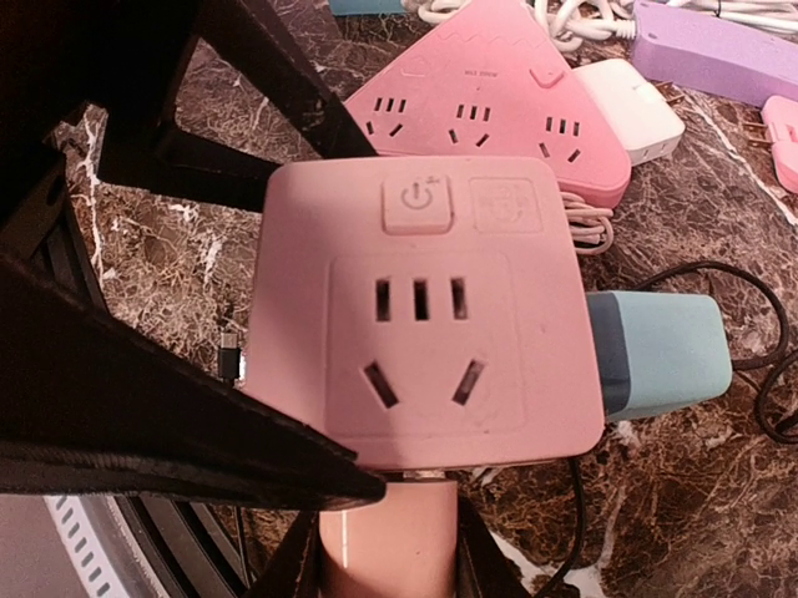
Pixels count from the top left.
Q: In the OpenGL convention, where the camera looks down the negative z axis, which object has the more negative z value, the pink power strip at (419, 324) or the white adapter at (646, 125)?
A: the white adapter
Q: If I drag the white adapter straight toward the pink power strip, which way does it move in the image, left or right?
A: left
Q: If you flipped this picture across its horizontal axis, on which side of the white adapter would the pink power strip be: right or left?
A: left
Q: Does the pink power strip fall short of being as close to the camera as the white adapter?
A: no
